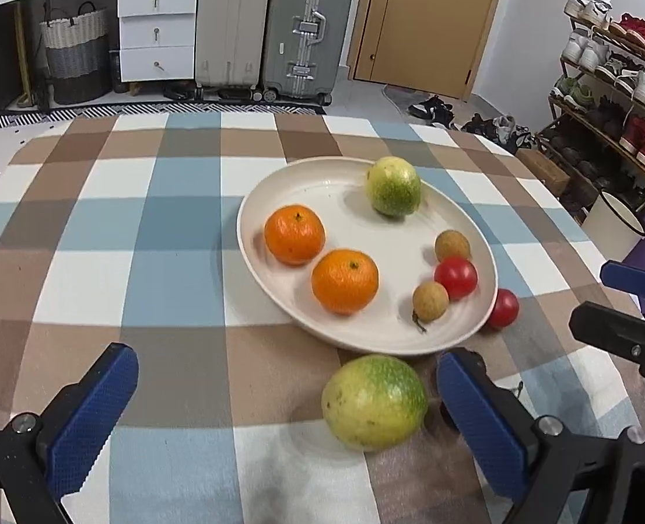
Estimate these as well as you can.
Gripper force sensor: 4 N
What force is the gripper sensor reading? The gripper force sensor reads 4 N.
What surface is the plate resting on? A table with a checked cloth
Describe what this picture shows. Robot grippers reach over a table where a round plate holds orange, green, brown and red fruits, with more fruit beside it and luggage and shoe shelves behind.
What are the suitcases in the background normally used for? They are used for carrying clothes and belongings when travelling.
Using depth, how far is the checked tablecloth near column 157, row 239 from the green citrus near column 393, row 185? In cm, please. Digits only. 21.0
Please report the distance between the lens and the green citrus near column 393, row 185. In cm, please. Digits only. 31.3
